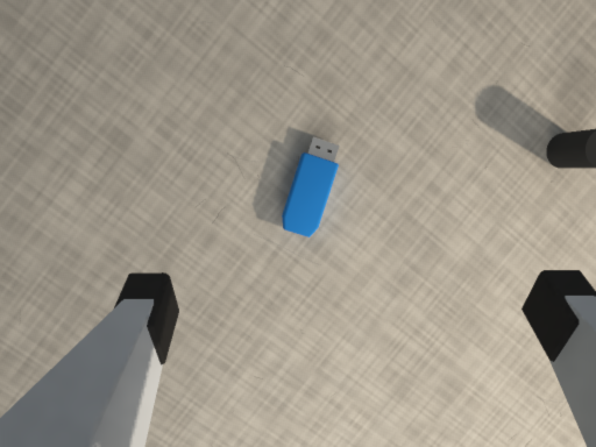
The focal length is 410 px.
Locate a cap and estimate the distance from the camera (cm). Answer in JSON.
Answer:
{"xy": [573, 150], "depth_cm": 20.6}

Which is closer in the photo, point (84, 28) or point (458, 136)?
point (84, 28)

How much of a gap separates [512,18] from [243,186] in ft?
0.541

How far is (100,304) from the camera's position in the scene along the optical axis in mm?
214

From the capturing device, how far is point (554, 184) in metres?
0.228

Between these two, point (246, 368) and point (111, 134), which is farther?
point (246, 368)

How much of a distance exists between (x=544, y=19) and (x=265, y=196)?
0.566ft

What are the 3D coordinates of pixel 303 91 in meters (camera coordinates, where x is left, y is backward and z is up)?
(-0.003, -0.210, 0.067)

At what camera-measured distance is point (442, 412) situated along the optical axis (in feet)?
0.788

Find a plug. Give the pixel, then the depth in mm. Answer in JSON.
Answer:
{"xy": [311, 187], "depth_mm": 207}

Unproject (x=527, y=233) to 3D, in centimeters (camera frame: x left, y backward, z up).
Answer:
(-12.8, -23.1, -0.6)

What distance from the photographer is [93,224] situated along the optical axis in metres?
0.209

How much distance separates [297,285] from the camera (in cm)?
22.2

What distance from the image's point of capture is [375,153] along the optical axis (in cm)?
21.7

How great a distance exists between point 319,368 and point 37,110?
0.195 m

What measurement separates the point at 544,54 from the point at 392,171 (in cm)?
10.1

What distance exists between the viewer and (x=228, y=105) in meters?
0.207

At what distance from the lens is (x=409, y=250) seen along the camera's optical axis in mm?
226
